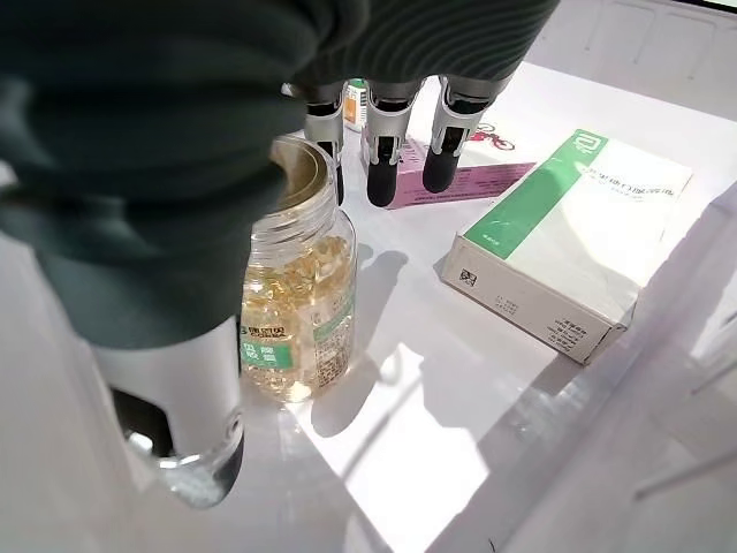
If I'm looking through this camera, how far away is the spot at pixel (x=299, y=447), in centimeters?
Around 14.5 cm.
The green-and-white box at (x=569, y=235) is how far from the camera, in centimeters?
Around 18.2 cm.
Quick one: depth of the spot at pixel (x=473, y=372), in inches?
Around 6.6 in.
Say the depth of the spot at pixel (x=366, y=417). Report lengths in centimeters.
Around 15.3 cm.
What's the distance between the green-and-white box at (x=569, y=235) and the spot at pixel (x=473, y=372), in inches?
Around 3.4 in.
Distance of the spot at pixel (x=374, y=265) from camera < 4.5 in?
Nope.
